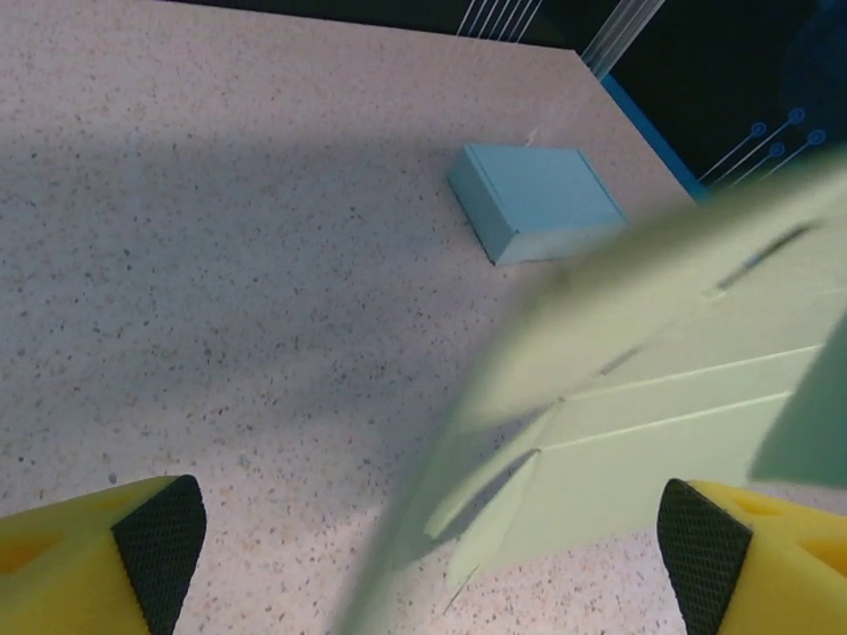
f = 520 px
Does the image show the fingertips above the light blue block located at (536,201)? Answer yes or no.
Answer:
no
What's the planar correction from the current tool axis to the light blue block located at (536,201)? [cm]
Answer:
9.3 centimetres right and 4.5 centimetres down
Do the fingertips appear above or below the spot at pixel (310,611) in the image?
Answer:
above
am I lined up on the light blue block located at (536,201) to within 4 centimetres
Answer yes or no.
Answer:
no
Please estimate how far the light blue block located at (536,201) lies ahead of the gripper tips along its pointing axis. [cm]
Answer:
about 39.2 centimetres
